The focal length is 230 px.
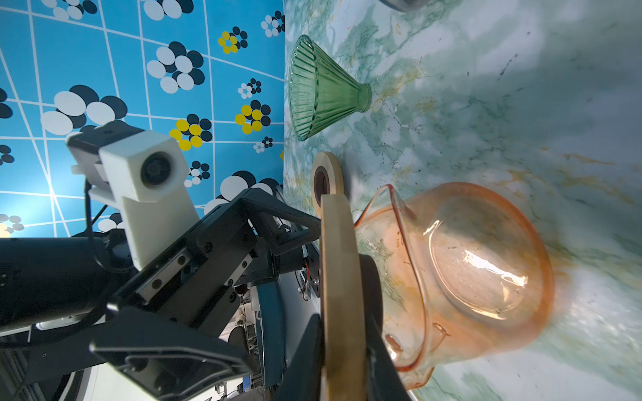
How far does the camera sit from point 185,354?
0.408ft

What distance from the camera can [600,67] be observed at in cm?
9.3

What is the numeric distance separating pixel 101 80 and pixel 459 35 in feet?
2.335

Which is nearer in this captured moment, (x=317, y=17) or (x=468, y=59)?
(x=468, y=59)

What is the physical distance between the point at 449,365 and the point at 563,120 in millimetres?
188

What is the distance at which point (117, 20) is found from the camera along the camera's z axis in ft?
1.692

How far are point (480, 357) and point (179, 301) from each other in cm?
21.9

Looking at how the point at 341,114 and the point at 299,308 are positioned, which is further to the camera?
the point at 299,308

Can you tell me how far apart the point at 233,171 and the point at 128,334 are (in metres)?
0.623

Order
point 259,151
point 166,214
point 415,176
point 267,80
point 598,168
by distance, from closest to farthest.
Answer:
1. point 598,168
2. point 166,214
3. point 415,176
4. point 267,80
5. point 259,151

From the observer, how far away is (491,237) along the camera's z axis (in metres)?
0.145

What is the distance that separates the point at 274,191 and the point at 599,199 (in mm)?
739

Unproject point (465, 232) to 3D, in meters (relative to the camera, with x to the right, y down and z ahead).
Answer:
(0.108, 0.022, 0.163)

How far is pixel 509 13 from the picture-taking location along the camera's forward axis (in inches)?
4.92

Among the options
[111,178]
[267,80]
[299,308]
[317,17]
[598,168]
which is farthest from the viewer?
[267,80]

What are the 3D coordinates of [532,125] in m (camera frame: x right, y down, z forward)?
(0.120, -0.040, 0.120)

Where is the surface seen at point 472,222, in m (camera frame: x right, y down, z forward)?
(0.109, 0.015, 0.157)

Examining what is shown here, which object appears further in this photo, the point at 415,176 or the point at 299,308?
the point at 299,308

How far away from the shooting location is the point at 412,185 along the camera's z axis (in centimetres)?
20.9

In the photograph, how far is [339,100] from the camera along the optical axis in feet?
0.748

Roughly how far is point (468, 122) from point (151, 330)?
0.226 m

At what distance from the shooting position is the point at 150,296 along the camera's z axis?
6.35 inches

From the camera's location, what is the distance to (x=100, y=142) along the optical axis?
13.0cm
